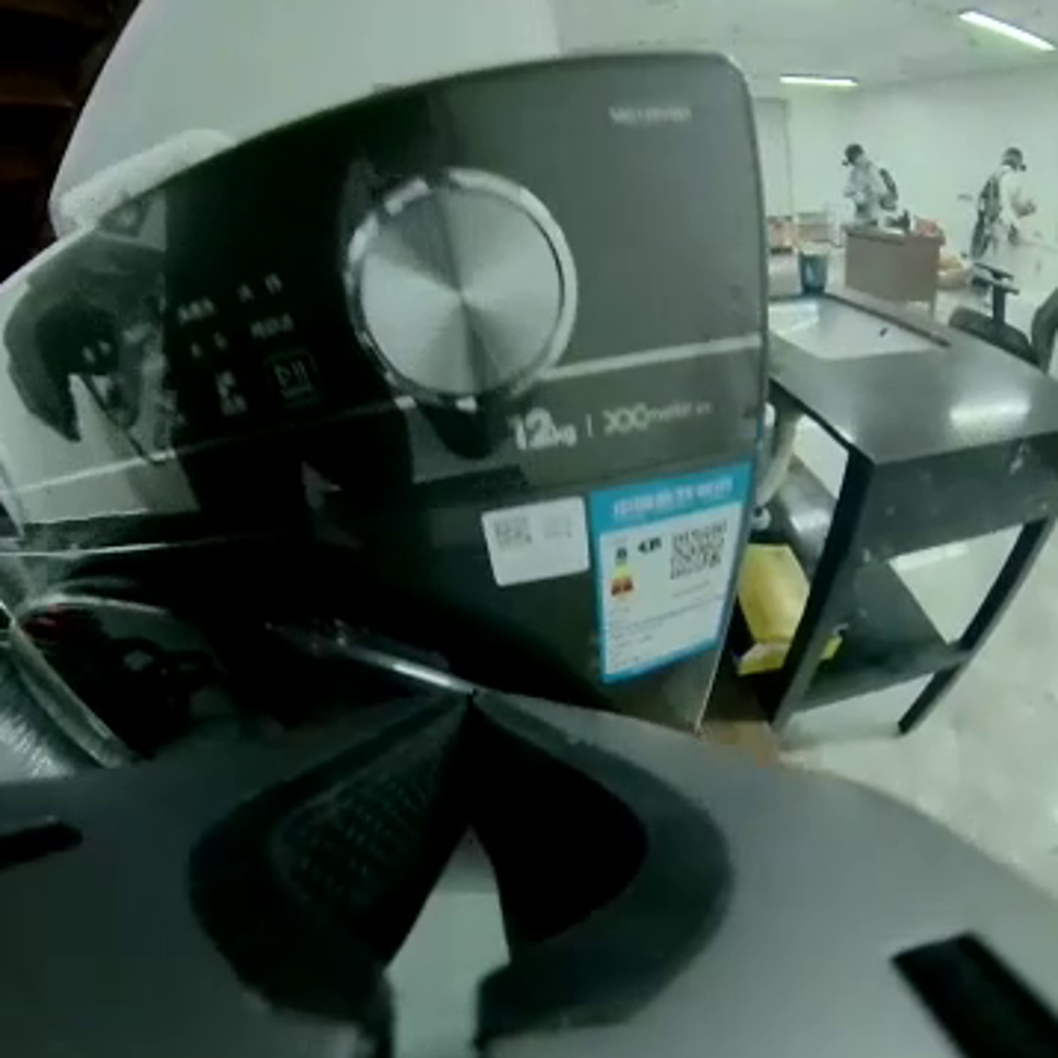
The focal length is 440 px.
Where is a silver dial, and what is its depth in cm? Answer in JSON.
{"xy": [459, 291], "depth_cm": 11.6}
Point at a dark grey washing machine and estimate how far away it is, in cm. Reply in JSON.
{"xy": [503, 409], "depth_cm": 14.7}
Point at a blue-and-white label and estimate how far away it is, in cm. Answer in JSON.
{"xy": [672, 574], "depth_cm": 18.3}
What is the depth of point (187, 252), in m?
0.123
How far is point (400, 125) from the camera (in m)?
0.106
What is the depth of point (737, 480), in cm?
16.3
